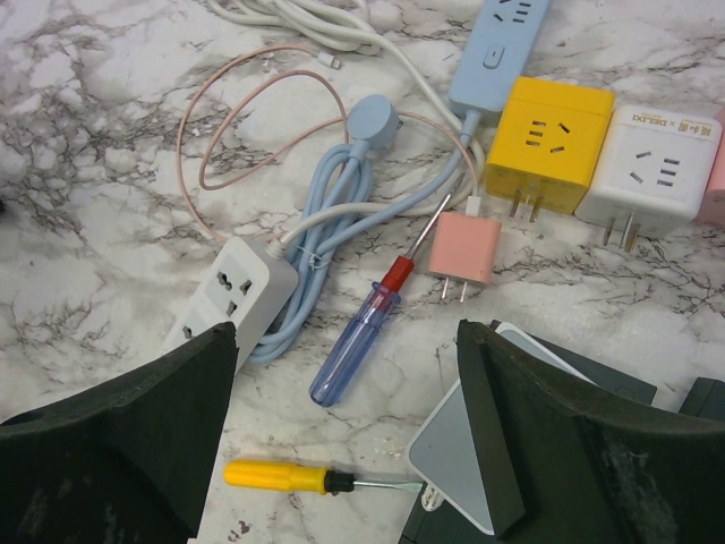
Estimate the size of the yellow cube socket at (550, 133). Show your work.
Actual size: about 7.5 cm
Edge pixels: (529, 203), (566, 84)
Size in pixels = sqrt((566 - 529)^2 + (203 - 84)^2) = 125 px
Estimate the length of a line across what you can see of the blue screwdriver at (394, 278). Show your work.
Actual size: about 19.2 cm
Edge pixels: (317, 403), (459, 175)
Size in pixels = sqrt((459 - 317)^2 + (403 - 175)^2) = 269 px
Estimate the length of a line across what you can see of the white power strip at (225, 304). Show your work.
Actual size: about 5.7 cm
Edge pixels: (198, 287), (266, 330)
Size in pixels = sqrt((266 - 198)^2 + (330 - 287)^2) = 80 px
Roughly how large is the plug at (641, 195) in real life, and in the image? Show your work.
Actual size: about 8.1 cm
Edge pixels: (625, 250), (667, 111)
Size in pixels = sqrt((667 - 625)^2 + (250 - 111)^2) = 145 px
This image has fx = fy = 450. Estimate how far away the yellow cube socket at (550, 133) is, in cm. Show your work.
Depth = focal length * actual size / size in pixels = 450 * 7.5 / 125 = 27.0 cm
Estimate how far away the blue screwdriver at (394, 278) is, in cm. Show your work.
Depth = focal length * actual size / size in pixels = 450 * 19.2 / 269 = 32.1 cm
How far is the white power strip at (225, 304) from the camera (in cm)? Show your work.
Depth = focal length * actual size / size in pixels = 450 * 5.7 / 80 = 32.1 cm
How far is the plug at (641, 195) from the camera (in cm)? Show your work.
Depth = focal length * actual size / size in pixels = 450 * 8.1 / 145 = 25.1 cm
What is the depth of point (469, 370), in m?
0.13
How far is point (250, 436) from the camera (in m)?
0.34
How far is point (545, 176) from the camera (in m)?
0.25
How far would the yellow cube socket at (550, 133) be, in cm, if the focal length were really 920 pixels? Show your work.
Depth = focal length * actual size / size in pixels = 920 * 7.5 / 125 = 55.2 cm
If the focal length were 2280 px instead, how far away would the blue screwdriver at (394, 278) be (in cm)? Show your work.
Depth = focal length * actual size / size in pixels = 2280 * 19.2 / 269 = 162.7 cm
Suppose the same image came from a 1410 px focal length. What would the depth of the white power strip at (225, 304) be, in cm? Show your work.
Depth = focal length * actual size / size in pixels = 1410 * 5.7 / 80 = 100.5 cm
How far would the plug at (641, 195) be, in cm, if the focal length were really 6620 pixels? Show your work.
Depth = focal length * actual size / size in pixels = 6620 * 8.1 / 145 = 369.8 cm
